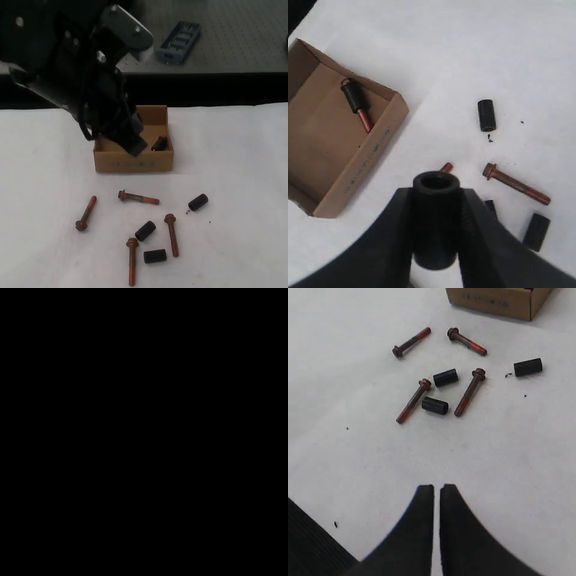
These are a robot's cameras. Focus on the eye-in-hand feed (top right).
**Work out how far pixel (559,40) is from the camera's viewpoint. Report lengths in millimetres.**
397 millimetres

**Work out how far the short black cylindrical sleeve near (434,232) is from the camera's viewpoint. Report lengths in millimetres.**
106 millimetres

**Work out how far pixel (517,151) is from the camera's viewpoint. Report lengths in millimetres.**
365 millimetres

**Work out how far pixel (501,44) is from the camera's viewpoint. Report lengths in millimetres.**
407 millimetres

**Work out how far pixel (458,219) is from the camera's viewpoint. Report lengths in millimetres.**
107 millimetres

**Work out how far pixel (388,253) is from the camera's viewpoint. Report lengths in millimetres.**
73 millimetres

